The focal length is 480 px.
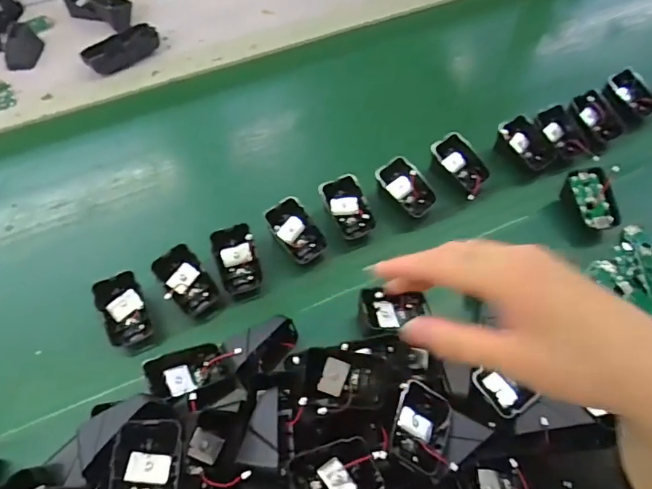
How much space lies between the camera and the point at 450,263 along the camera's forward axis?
0.262 m

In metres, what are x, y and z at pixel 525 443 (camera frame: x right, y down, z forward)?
(0.163, 0.162, 0.392)

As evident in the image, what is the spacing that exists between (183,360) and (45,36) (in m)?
0.618

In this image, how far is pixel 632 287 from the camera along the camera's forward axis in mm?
477

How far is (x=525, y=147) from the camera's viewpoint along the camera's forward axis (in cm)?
58.3

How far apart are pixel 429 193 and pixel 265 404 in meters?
0.296

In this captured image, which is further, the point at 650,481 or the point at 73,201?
the point at 73,201

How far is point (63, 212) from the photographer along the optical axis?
559mm

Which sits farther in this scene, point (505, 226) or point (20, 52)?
point (20, 52)

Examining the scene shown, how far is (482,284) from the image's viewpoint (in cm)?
25.1

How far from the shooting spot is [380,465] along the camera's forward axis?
36.6 cm

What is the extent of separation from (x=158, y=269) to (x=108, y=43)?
41.3cm

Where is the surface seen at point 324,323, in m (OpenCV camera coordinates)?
(-0.001, 0.080, 0.484)

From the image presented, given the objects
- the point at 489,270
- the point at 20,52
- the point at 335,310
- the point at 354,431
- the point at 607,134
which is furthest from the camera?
the point at 20,52

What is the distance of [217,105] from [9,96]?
292 mm

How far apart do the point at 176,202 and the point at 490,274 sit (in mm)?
443

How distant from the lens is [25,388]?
0.447 metres

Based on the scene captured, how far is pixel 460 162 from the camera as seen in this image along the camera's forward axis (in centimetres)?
57.6

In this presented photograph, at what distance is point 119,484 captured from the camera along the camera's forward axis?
327mm

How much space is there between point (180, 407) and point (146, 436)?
1.76 inches

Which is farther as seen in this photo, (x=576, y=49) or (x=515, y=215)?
(x=576, y=49)

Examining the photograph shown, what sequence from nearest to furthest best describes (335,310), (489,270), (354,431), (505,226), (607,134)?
(489,270) < (354,431) < (335,310) < (505,226) < (607,134)

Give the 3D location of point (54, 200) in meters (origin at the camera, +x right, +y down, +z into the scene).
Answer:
(-0.322, -0.052, 0.564)
